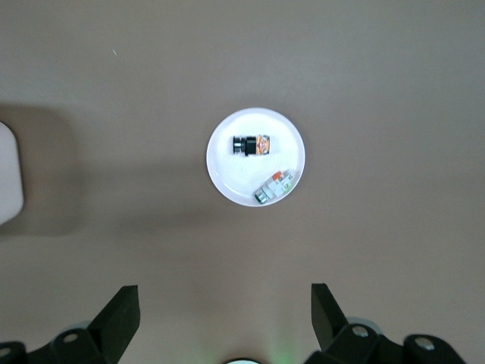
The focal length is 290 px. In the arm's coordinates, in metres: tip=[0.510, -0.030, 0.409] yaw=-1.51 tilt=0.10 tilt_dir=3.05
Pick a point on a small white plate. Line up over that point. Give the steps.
Small white plate: pixel (238, 174)
Going straight down, the gripper lands at: (239, 168)
Gap right in the image ≈ -0.003 m
Gap up in the image ≈ -0.012 m
Image right, in the arm's axes = (cos(yaw), sin(yaw)) = (cos(-1.51), sin(-1.51)) = (0.061, -0.998)
Image up, in the arm's axes = (-sin(yaw), cos(yaw)) = (0.998, 0.061)
Move = gap right × image right + gap up × image up = -0.003 × (0.061, -0.998) + (-0.012) × (0.998, 0.061) = (-0.012, 0.002) m
New position = tip + move = (0.510, -0.030) + (-0.012, 0.002) = (0.498, -0.028) m
Distance to move = √((-0.012)² + 0.002²) = 0.012 m
Lined up before moving (within 0.02 m)? 0.012 < 0.02, so yes
